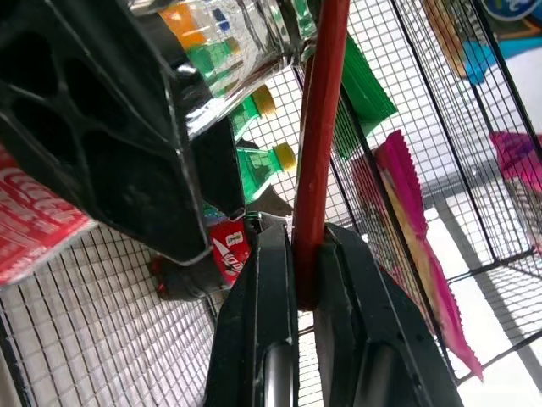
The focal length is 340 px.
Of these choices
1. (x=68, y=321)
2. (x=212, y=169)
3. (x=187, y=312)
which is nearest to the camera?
(x=212, y=169)

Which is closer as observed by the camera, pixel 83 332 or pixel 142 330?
pixel 83 332

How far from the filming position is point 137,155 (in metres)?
0.062

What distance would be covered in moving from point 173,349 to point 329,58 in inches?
10.59

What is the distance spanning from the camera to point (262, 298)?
6.5 cm

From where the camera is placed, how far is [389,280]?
0.069 meters

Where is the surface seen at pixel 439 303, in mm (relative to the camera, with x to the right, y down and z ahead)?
(113, 65, 215)

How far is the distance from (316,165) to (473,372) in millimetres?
190

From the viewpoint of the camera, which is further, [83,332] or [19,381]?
[83,332]

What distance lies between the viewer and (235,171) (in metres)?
0.126

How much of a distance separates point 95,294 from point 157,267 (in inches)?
3.36

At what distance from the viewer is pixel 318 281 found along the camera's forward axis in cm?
8.0

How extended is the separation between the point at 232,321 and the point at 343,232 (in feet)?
0.118

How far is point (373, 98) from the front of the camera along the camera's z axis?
255mm

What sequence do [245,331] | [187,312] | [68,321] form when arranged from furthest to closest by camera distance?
[187,312] → [68,321] → [245,331]

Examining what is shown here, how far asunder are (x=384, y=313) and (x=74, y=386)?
0.182 m

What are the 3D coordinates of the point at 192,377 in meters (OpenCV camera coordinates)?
(-0.064, 0.152, 0.289)

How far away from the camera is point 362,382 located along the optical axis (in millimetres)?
61

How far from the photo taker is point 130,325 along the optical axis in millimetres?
236

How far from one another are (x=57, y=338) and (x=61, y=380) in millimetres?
21

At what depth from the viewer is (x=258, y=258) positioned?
0.076 m

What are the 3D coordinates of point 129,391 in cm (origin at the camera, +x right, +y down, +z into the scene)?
(-8.7, 11.9, 20.9)
